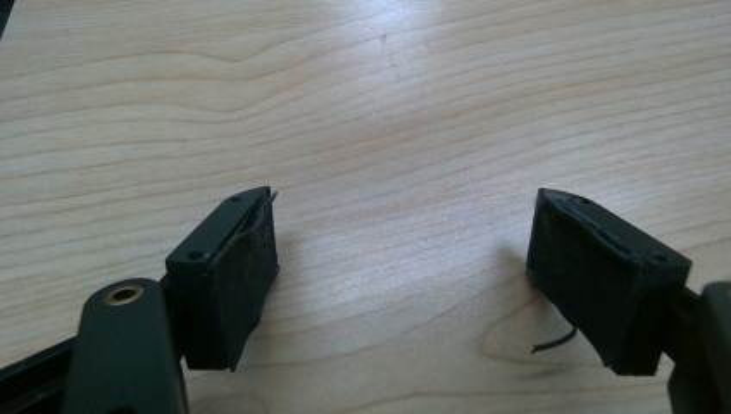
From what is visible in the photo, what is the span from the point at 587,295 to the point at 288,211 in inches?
3.15

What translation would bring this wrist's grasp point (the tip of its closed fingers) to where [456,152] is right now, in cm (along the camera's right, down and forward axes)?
(2.0, -2.5, 1.0)

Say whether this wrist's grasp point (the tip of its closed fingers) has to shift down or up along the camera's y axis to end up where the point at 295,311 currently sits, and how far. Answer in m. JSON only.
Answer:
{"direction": "down", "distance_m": 0.021}

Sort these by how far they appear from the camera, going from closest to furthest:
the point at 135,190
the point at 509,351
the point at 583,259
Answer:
the point at 583,259
the point at 509,351
the point at 135,190

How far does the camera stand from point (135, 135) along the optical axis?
0.127 metres

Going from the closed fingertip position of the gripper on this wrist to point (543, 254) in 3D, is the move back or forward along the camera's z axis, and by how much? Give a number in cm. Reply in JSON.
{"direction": "back", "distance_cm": 2.8}

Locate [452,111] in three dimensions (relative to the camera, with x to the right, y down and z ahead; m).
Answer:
(0.030, -0.034, 0.131)

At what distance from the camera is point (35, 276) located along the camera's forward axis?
0.344ft

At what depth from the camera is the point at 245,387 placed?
3.64 inches

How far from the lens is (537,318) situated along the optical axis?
0.100m

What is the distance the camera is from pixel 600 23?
0.151 metres

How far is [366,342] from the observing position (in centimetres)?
9.7

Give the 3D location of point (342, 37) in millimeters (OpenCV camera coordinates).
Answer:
(-9, -67, 148)

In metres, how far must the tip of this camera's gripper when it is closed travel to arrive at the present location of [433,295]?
0.022

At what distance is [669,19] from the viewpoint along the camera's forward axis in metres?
0.152

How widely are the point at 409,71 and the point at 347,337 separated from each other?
9.6 centimetres

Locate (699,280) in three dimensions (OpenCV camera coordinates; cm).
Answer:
(9.3, 2.0, 10.4)

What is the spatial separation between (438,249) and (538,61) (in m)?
0.088

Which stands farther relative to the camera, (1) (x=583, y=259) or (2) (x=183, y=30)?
(2) (x=183, y=30)

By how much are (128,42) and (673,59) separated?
0.212m

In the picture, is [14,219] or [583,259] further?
[14,219]

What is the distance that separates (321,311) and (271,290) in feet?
0.050

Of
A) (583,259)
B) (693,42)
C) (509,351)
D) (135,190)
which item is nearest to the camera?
(583,259)

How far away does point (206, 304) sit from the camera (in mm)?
64

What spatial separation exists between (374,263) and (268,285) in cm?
3.1

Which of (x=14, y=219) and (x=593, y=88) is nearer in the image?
(x=14, y=219)

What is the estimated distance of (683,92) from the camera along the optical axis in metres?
0.135
